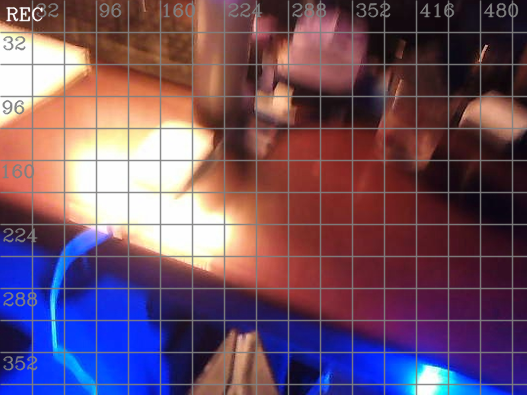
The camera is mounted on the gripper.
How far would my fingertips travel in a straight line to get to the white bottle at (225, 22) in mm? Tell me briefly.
435 mm.
